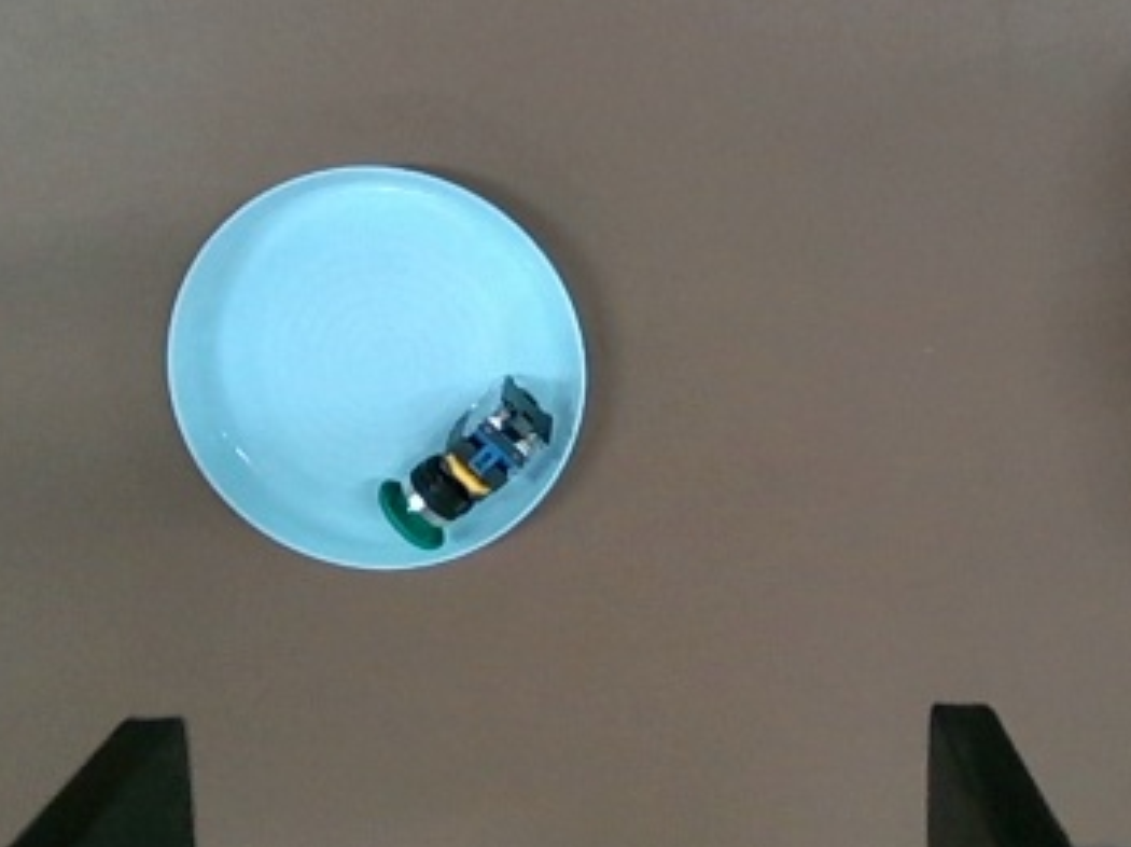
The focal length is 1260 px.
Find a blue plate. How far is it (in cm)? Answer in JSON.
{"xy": [360, 299], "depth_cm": 56.0}
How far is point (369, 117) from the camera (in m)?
0.548
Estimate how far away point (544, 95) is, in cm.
54.6
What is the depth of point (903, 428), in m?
0.575
